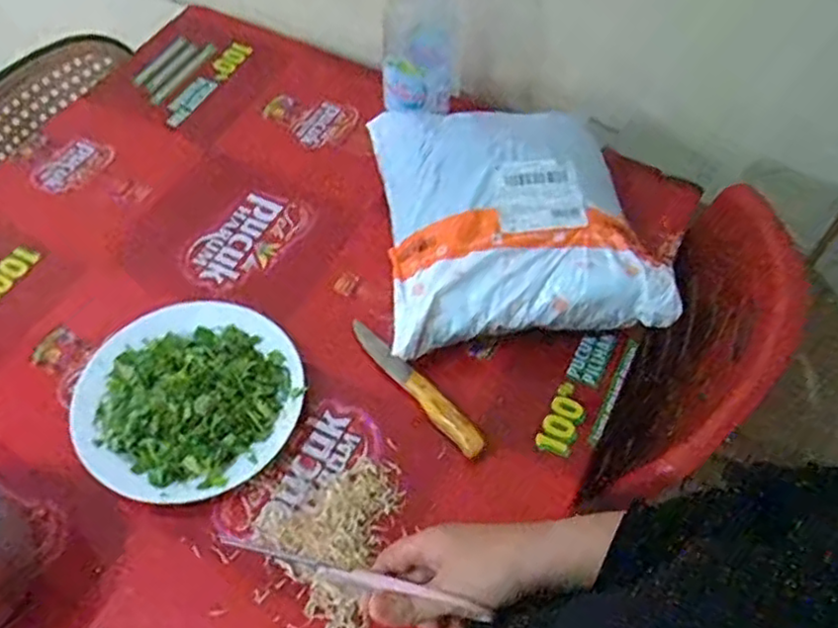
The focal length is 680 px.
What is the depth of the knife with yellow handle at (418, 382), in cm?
69.8
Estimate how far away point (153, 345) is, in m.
0.642
